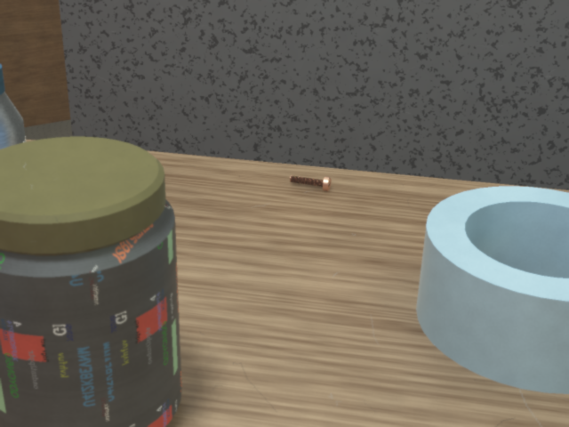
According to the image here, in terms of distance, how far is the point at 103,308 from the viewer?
27.3 centimetres

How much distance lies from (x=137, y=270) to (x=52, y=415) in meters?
0.06

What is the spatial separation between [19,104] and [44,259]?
295.5 cm

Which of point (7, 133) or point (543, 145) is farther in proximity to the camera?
point (543, 145)

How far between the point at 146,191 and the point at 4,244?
0.05 meters

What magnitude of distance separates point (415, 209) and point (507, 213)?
99 mm

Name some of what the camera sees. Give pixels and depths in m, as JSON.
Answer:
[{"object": "bolt", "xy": [312, 181], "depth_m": 0.530}]

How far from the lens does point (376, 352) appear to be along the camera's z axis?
0.38 meters

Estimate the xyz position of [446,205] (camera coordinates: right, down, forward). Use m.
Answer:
(0.083, -0.004, 0.408)

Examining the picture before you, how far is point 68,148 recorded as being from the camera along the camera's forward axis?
0.31m

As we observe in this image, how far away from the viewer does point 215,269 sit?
0.44 metres

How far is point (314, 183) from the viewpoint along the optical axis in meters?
0.53

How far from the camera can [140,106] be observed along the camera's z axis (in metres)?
0.94

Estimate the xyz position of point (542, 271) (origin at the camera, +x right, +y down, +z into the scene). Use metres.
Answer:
(0.138, 0.031, 0.430)

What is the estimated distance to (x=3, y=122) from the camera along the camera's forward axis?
0.42 meters

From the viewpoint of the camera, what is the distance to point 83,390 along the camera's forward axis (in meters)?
0.28

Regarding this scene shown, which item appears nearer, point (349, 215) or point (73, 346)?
point (73, 346)

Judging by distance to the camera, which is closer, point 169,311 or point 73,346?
point 73,346
